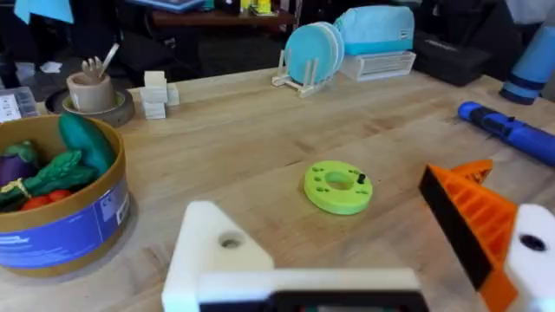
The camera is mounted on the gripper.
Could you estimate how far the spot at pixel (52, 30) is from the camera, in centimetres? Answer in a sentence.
The spot at pixel (52, 30) lies at roughly 264.5 centimetres from the camera.
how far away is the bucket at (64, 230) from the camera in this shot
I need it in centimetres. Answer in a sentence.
The range from the camera to the bucket at (64, 230) is 26.3 centimetres.
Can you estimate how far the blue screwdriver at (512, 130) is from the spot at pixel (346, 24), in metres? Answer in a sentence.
A string stretched from the spot at pixel (346, 24) to the blue screwdriver at (512, 130) would measure 0.390 metres.
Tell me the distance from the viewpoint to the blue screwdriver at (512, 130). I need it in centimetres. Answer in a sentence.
From the lens, the blue screwdriver at (512, 130) is about 57.3 centimetres away.
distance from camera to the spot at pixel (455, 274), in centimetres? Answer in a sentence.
In this image, the depth of the spot at pixel (455, 274) is roughly 34.7 centimetres.
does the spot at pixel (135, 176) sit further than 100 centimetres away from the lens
No.
